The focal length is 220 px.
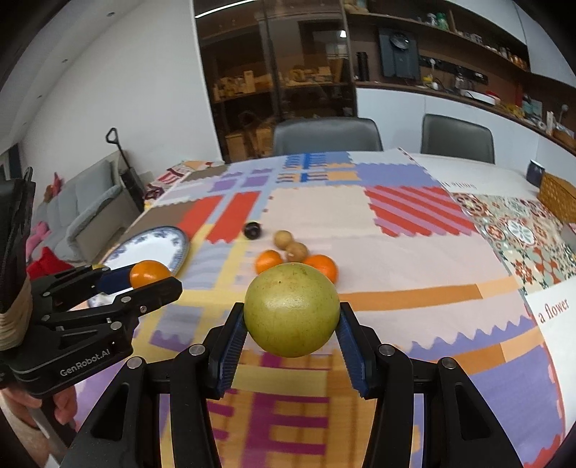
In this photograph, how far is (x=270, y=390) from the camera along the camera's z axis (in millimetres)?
161

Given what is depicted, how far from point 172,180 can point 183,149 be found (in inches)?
15.44

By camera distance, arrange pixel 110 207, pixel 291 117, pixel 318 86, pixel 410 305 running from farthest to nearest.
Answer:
pixel 110 207
pixel 291 117
pixel 318 86
pixel 410 305

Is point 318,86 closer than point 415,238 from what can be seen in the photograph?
No

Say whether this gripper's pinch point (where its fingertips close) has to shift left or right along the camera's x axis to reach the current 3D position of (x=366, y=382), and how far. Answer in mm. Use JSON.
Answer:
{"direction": "right", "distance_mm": 24}

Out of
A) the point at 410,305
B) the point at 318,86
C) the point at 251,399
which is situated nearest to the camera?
the point at 251,399

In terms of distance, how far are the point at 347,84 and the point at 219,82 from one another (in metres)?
0.785

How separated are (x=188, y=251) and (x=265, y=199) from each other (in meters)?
0.183

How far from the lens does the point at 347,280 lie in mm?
246

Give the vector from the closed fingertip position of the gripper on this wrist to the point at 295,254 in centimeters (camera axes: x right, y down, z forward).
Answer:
(0.4, -2.9, 13.4)

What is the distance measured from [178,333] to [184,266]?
11.6cm

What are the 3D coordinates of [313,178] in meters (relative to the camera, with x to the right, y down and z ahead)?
(0.050, -0.161, 0.492)

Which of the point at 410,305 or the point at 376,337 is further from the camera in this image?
the point at 410,305

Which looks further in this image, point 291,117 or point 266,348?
point 291,117

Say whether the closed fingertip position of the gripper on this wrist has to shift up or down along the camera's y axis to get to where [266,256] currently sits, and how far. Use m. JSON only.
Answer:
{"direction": "up", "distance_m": 0.027}

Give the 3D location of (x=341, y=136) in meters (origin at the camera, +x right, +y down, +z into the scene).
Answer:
(0.165, -0.368, 0.655)

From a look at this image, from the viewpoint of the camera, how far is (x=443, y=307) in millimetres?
193

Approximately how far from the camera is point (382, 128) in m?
0.980

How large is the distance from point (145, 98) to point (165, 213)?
1.656 meters

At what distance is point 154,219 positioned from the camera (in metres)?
0.450

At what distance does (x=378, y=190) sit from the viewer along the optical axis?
40.8cm

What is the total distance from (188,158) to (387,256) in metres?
1.806

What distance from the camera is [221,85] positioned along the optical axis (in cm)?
107.4

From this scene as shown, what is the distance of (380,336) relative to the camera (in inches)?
7.36

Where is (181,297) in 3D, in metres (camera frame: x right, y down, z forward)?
(-0.141, 0.064, 0.255)

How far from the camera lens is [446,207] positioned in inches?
13.29

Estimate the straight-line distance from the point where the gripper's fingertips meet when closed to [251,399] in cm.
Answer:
10.2
